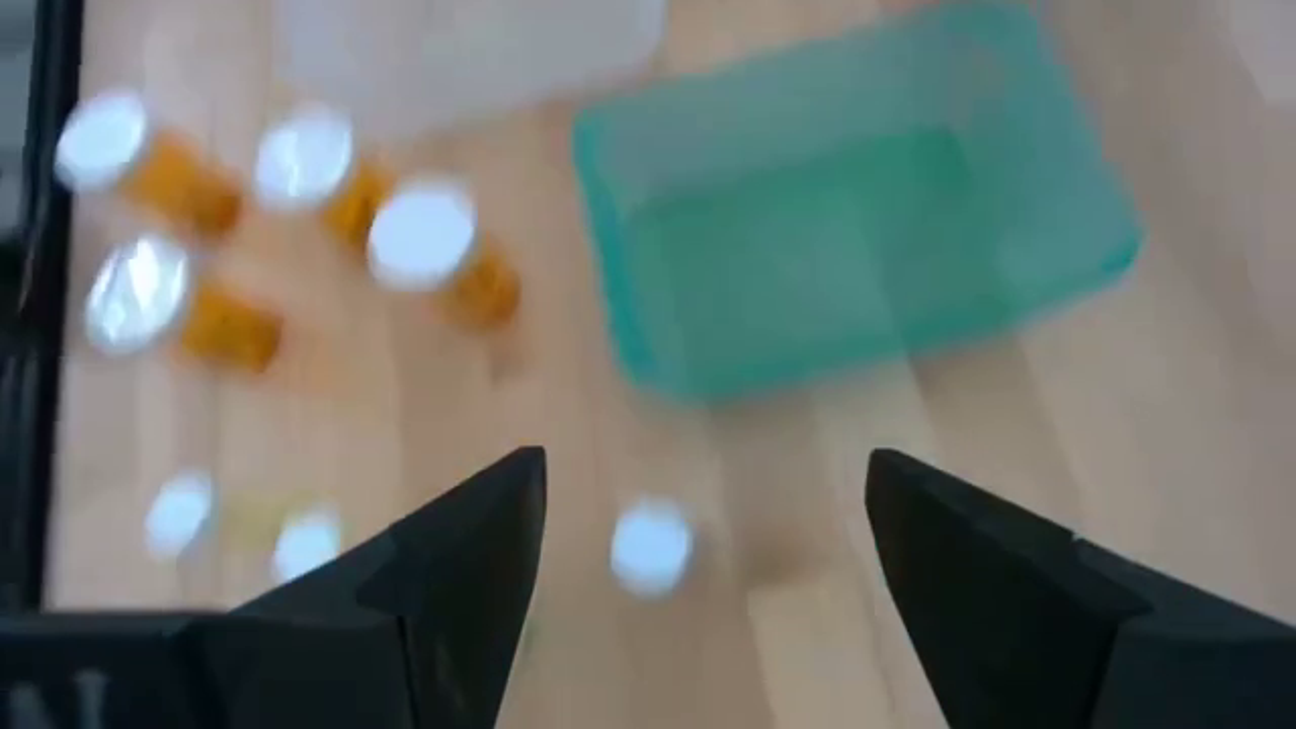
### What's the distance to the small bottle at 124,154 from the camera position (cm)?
29.3 cm.

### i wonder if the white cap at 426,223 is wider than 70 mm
No.

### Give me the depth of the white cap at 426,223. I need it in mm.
241 mm.

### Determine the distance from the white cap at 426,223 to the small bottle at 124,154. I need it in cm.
16.8 cm.

